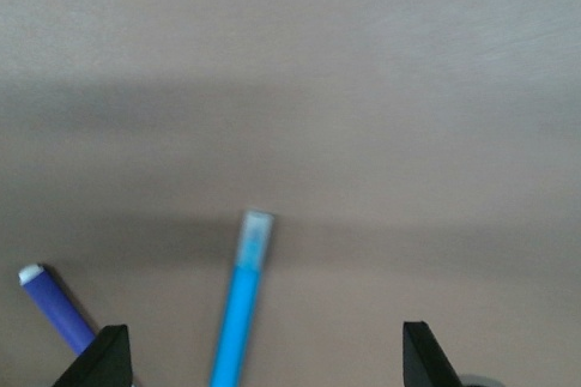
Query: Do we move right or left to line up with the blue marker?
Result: left
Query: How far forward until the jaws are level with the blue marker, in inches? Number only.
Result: 4.6
